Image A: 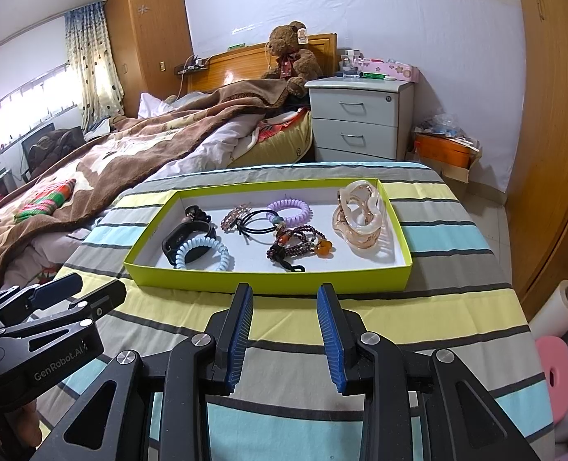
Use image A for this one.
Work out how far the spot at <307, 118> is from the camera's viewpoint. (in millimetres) 1072 mm
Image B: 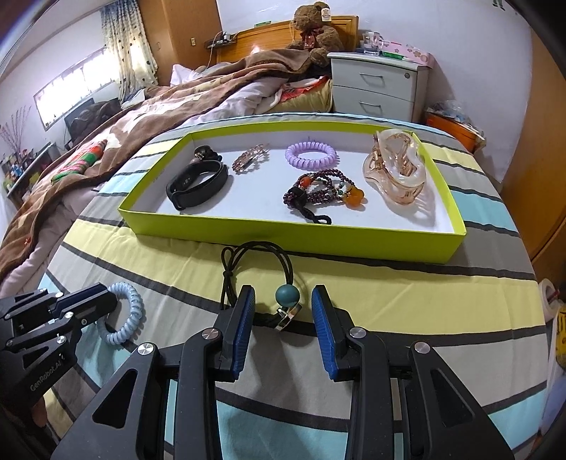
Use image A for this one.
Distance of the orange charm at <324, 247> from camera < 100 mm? nope
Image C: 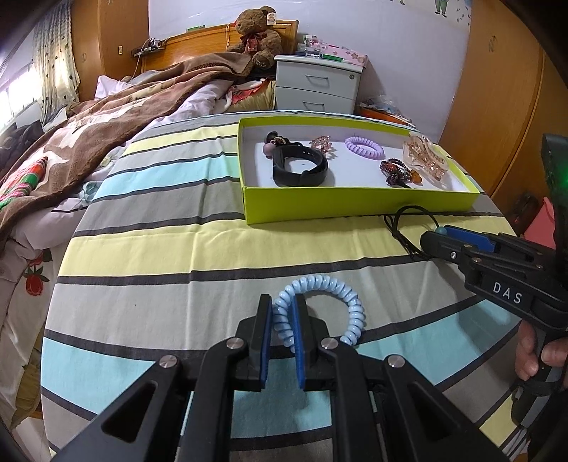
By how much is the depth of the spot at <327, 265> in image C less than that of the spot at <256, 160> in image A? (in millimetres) 776 mm
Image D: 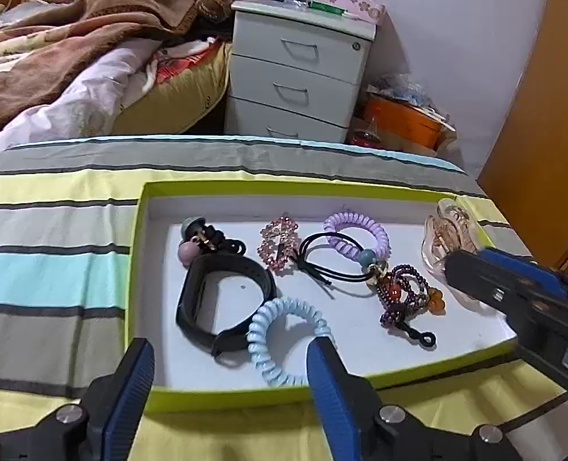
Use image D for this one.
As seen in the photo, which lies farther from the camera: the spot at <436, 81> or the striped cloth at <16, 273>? the spot at <436, 81>
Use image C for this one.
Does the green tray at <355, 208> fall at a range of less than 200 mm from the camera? yep
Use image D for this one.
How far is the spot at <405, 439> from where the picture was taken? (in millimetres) 68 mm
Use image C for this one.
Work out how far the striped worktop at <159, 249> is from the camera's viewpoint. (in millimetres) 147 mm
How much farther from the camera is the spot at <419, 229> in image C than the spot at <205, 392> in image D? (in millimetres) 42 mm
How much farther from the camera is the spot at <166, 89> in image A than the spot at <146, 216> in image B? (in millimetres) 1659 mm
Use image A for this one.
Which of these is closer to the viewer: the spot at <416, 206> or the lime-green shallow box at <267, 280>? the lime-green shallow box at <267, 280>
